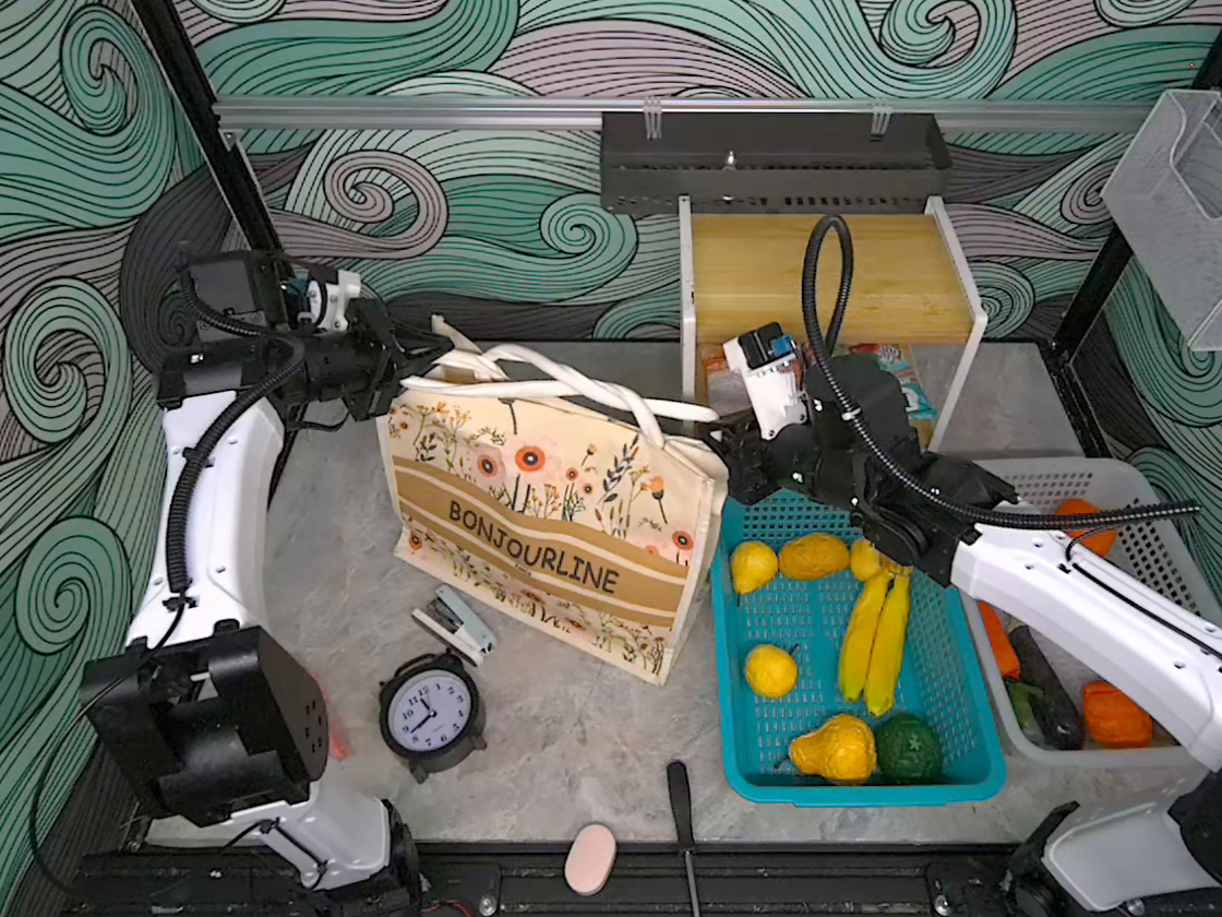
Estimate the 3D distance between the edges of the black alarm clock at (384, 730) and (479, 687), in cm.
10.8
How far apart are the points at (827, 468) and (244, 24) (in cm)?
82.0
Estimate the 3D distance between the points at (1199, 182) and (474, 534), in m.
0.962
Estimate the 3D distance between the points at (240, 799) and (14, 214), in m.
0.564
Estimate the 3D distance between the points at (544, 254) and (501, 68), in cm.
27.8
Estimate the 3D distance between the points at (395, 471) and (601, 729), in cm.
35.8
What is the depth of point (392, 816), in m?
0.678
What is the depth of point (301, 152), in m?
1.027
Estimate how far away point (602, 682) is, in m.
0.895
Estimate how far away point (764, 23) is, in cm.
90.5
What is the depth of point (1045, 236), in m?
1.134
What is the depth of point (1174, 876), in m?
0.529
